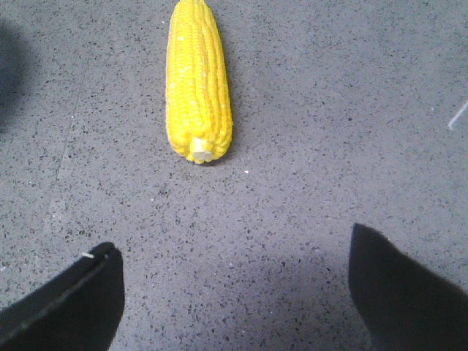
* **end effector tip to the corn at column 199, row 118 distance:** 6.1in
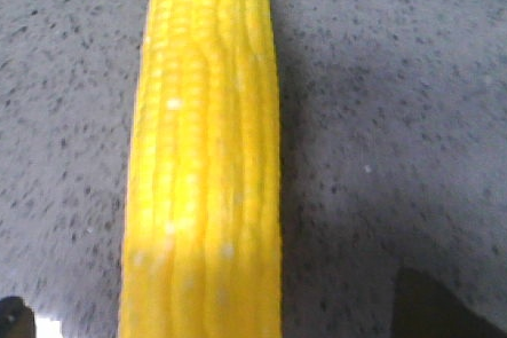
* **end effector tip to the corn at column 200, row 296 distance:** 1.6in
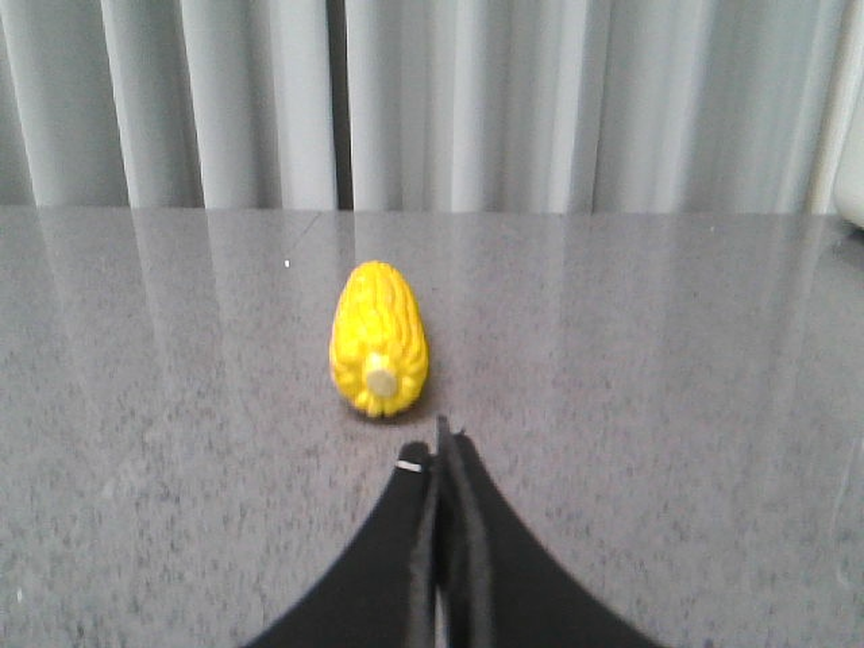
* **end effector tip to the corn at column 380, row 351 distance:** 8.1in
